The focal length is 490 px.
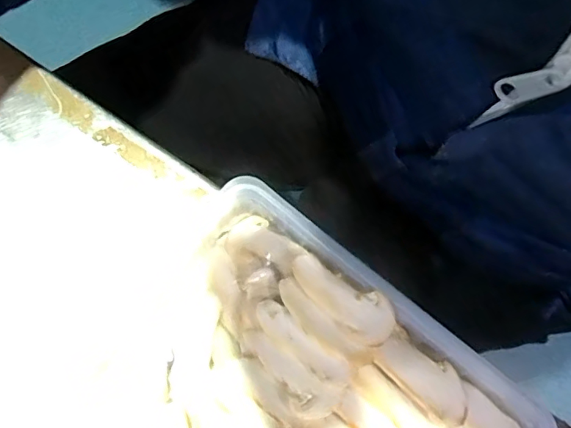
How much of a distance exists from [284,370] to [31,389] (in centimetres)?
13.8

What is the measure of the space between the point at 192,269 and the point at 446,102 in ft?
0.492

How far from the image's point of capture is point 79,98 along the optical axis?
28.9cm

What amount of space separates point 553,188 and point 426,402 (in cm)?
11.6

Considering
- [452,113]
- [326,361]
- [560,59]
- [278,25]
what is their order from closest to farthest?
[560,59], [452,113], [326,361], [278,25]

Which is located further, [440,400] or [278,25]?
[278,25]

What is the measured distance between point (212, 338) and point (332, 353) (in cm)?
6.1

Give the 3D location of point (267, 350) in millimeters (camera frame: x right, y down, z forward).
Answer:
(-10, 70, 251)

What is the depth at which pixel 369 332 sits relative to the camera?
0.249m

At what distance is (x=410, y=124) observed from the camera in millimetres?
258

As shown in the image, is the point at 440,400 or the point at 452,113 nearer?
the point at 452,113

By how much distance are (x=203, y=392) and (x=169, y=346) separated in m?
0.029

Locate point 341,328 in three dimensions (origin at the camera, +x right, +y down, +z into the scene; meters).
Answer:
(0.027, 0.057, 0.249)

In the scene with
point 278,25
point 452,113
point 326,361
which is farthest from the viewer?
point 278,25

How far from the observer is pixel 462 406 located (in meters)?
0.254

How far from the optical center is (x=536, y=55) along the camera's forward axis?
0.542 ft

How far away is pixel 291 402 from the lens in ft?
0.781

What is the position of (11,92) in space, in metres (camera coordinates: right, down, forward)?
(-0.167, -0.074, 0.280)

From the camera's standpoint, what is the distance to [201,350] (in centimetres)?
25.0

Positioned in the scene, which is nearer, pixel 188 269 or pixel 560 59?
pixel 560 59

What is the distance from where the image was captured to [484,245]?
1.085 ft

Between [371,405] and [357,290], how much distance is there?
56 millimetres

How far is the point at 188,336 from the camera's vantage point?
252 mm
